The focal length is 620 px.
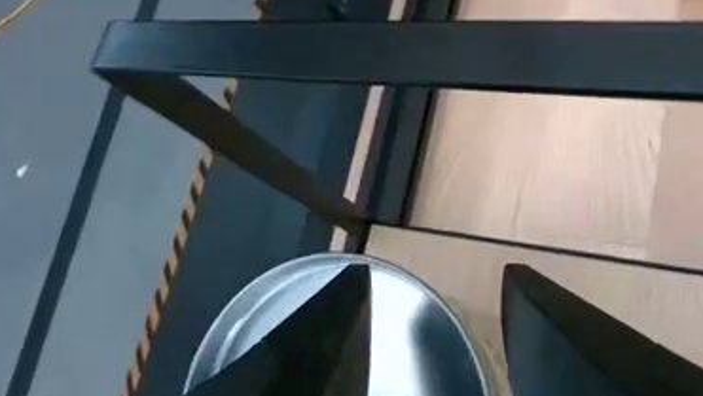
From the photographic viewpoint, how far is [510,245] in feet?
0.69

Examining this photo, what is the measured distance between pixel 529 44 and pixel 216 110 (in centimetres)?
9.0

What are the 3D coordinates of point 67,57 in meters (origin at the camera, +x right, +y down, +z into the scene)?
(-0.822, -0.407, 1.794)

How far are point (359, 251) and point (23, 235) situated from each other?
1628 mm

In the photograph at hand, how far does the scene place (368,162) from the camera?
0.894 feet

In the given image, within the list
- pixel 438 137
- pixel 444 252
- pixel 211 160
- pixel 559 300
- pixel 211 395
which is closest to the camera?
pixel 211 395

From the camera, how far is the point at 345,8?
2.482 feet

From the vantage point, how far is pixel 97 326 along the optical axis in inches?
55.93

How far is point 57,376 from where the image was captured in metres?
1.43

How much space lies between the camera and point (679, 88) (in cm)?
7.3

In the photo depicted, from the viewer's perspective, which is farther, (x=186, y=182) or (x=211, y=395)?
(x=186, y=182)

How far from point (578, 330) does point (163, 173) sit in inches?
58.14

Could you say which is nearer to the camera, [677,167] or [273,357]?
[273,357]

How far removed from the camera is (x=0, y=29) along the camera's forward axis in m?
2.00

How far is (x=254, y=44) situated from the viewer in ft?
0.34

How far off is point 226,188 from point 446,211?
114.1cm

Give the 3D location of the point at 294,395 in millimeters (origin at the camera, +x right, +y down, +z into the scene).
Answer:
(-6, 20, 63)

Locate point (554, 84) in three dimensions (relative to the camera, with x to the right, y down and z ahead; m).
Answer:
(0.027, -0.015, 0.080)

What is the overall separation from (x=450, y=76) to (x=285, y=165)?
0.10 metres

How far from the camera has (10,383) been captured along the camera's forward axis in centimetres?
148.9

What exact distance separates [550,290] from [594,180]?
0.557 feet

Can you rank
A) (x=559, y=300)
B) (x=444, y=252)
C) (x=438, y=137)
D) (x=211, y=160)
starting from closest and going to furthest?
(x=559, y=300), (x=444, y=252), (x=438, y=137), (x=211, y=160)

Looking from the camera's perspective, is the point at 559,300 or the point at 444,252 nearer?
the point at 559,300
